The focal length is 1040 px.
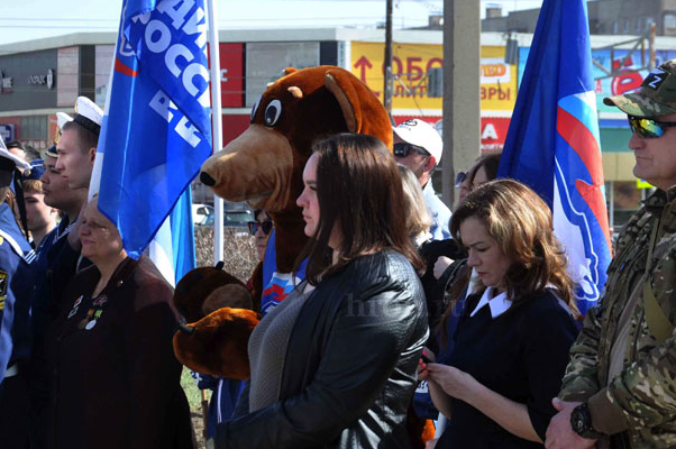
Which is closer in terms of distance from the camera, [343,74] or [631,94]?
[631,94]

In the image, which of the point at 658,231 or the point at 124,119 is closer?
the point at 658,231

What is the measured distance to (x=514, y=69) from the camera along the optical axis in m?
39.7

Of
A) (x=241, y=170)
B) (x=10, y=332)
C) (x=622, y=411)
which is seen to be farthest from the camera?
(x=10, y=332)

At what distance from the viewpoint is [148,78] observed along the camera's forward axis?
15.8 ft

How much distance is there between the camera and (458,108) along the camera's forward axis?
6883mm

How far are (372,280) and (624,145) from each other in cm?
3918

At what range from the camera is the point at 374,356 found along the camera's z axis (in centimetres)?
311

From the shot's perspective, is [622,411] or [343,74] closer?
[622,411]

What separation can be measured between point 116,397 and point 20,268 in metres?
1.02

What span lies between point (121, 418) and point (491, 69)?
3587 centimetres

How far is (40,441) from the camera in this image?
5087mm

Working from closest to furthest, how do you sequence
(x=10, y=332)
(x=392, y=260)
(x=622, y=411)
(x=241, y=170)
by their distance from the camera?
(x=622, y=411) < (x=392, y=260) < (x=241, y=170) < (x=10, y=332)

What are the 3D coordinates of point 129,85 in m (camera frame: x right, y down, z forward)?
(-0.94, -0.63, 4.79)

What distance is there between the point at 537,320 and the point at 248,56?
36.8 metres

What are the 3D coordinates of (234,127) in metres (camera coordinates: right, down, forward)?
(-3.81, -3.58, 38.56)

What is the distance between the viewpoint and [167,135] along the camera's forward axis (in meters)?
4.77

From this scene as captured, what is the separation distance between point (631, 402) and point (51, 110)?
42.6m

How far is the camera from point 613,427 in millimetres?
2783

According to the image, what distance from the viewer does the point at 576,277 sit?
4465mm

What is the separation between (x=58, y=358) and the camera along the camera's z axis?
461 cm

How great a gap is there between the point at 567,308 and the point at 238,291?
136 centimetres

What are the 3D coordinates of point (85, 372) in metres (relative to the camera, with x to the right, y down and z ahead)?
(-1.05, 0.62, 4.48)
